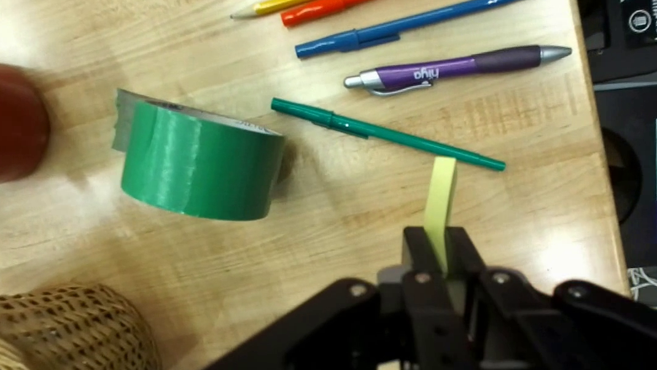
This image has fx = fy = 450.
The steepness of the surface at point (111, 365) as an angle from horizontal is 78 degrees.
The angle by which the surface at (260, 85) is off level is 0 degrees.
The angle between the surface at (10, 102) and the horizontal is 89 degrees.
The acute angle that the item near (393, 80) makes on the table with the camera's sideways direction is 8 degrees.
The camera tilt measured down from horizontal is 80 degrees.
